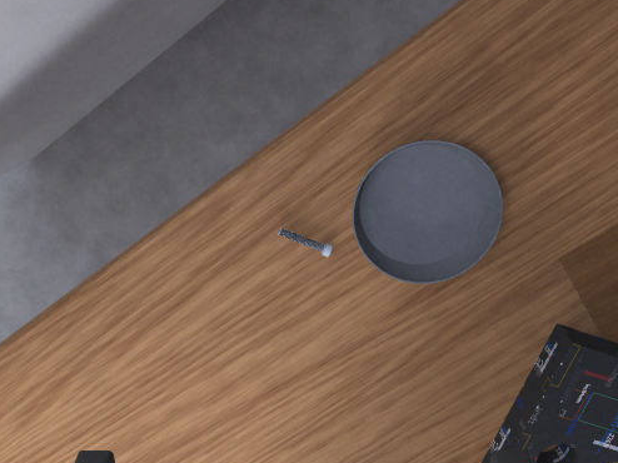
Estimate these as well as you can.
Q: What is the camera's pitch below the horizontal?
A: 71 degrees.
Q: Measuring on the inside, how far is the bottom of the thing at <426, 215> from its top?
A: 1.9 cm.
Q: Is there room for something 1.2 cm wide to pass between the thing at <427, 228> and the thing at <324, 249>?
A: Yes.
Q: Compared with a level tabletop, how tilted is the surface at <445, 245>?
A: 0 degrees.
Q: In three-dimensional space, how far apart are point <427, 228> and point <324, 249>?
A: 7.2 cm.
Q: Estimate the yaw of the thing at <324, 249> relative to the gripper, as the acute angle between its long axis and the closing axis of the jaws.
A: 23 degrees.
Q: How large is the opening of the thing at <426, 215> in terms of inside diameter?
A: 9.6 cm.
